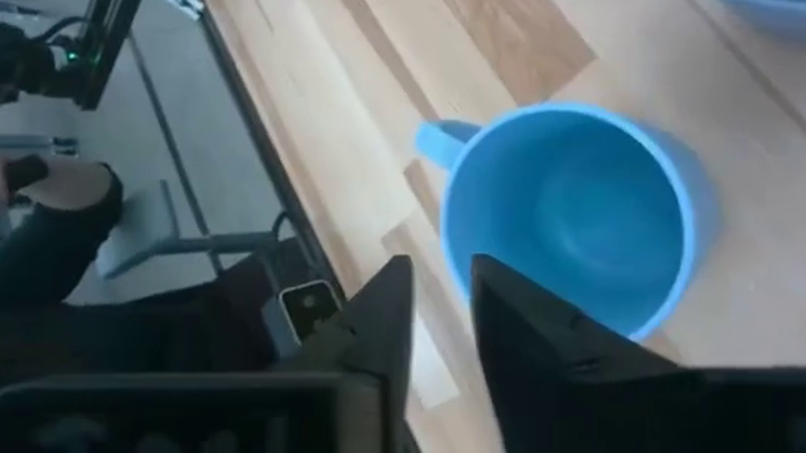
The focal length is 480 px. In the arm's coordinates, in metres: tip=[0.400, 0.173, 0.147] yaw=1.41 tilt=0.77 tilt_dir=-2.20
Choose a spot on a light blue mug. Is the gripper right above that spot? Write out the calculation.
Light blue mug: pixel (581, 193)
Where the gripper would land: (631, 220)
Offset right in the image ≈ -0.023 m
Offset up in the image ≈ 0.012 m
Image right, in the arm's axes = (cos(yaw), sin(yaw)) = (cos(1.41), sin(1.41)) = (0.160, 0.987)
Image up, in the arm's axes = (-sin(yaw), cos(yaw)) = (-0.987, 0.160)
Move = offset right · image right + offset up · image up = -0.023 · (0.160, 0.987) + 0.012 · (-0.987, 0.160) = (-0.016, -0.021) m
New position = tip + move = (0.400, 0.173) + (-0.016, -0.021) = (0.384, 0.152) m
Length of the move = √((-0.016)² + (-0.021)²) = 0.026 m
Lined up (within 0.02 m)? 0.026 ≥ 0.02, so no
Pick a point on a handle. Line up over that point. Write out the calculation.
Handle: pixel (443, 135)
Where the gripper would land: (631, 220)
Offset right in the image ≈ -0.053 m
Offset up in the image ≈ 0.038 m
Image right, in the arm's axes = (cos(yaw), sin(yaw)) = (cos(1.41), sin(1.41)) = (0.160, 0.987)
Image up, in the arm's axes = (-sin(yaw), cos(yaw)) = (-0.987, 0.160)
Move = offset right · image right + offset up · image up = -0.053 · (0.160, 0.987) + 0.038 · (-0.987, 0.160) = (-0.046, -0.046) m
New position = tip + move = (0.400, 0.173) + (-0.046, -0.046) = (0.354, 0.127) m
Length of the move = √((-0.046)² + (-0.046)²) = 0.065 m
Lined up already (within 0.02 m)? 0.065 ≥ 0.02, so no
